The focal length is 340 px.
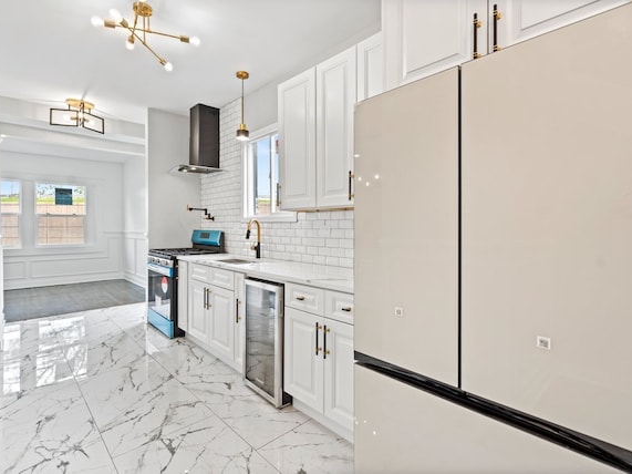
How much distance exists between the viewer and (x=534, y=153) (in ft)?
3.28

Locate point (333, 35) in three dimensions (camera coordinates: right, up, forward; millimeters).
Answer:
(142, 1619, 2766)

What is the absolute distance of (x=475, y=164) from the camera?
1.13 m

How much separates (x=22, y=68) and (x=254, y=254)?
2.91 metres

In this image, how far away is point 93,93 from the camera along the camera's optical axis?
398 cm

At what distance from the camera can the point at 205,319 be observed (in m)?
3.24

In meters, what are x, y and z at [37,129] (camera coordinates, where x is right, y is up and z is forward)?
(-4.06, 1.57, 4.93)

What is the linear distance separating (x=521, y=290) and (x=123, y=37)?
3345 millimetres

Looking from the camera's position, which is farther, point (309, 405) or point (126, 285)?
point (126, 285)

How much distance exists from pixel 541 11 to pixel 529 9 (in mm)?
42

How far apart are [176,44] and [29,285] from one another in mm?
6451

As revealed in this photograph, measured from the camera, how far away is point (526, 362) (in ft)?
3.32

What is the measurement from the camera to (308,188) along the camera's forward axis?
258cm

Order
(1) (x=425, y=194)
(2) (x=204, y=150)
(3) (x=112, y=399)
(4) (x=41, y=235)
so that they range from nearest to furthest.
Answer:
(1) (x=425, y=194)
(3) (x=112, y=399)
(2) (x=204, y=150)
(4) (x=41, y=235)

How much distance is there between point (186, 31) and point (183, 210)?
2453 millimetres

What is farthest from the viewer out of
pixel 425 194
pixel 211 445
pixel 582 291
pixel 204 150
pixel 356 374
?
pixel 204 150

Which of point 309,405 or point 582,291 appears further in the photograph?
point 309,405

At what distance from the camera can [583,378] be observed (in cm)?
91

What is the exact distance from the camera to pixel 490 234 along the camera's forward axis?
1085 millimetres

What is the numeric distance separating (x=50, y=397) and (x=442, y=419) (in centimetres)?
276

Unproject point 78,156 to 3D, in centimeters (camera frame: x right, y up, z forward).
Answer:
(-493, 166, 703)

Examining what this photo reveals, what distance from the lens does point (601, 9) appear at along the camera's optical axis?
109cm

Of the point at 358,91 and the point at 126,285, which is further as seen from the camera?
the point at 126,285
